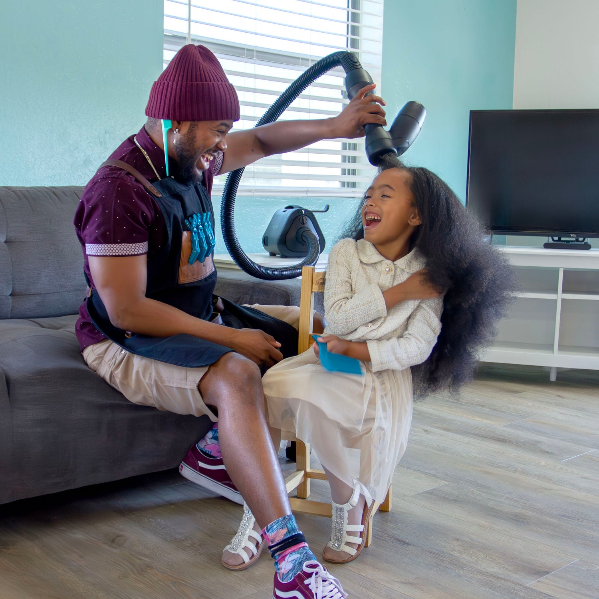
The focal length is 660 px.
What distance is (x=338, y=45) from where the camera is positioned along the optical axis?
3287mm

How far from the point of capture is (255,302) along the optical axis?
7.17 ft

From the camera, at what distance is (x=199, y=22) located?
2.70m

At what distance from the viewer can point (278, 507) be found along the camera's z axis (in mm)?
1231

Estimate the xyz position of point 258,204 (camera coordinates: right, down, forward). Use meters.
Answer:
(-0.19, -0.44, 3.04)

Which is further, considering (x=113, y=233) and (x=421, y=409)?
(x=421, y=409)

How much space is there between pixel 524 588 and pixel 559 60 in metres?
3.19

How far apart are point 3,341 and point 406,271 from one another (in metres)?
1.04

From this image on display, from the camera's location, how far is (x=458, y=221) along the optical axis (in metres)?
1.57

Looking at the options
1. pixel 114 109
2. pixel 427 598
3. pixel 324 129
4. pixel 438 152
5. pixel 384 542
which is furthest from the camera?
pixel 438 152

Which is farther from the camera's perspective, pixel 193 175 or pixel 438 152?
pixel 438 152

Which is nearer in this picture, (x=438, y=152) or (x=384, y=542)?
(x=384, y=542)

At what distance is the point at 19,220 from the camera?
206 centimetres

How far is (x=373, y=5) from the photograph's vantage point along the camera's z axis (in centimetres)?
336

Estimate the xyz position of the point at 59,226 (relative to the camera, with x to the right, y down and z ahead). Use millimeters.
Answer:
(-777, -237, 2123)

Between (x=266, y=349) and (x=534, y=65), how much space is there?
122 inches

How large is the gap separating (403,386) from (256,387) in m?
0.36

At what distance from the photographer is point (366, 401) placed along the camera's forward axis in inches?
57.1

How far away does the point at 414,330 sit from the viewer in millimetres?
1490

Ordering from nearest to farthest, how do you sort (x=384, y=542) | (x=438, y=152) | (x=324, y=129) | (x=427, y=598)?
1. (x=427, y=598)
2. (x=384, y=542)
3. (x=324, y=129)
4. (x=438, y=152)

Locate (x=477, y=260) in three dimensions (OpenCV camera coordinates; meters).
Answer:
(0.42, -0.09, 1.53)

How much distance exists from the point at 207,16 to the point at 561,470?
2229 millimetres

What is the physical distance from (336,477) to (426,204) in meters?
0.67
